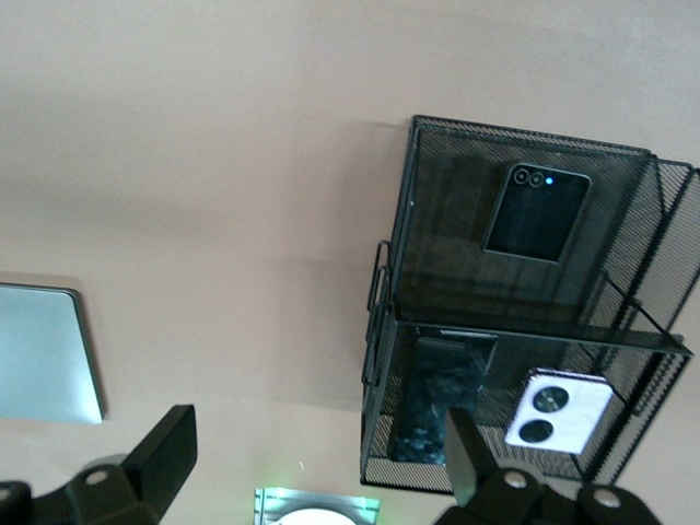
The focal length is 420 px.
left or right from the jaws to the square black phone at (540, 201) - Right
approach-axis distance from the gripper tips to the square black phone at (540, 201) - 207 mm
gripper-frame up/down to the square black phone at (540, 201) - 90 mm up
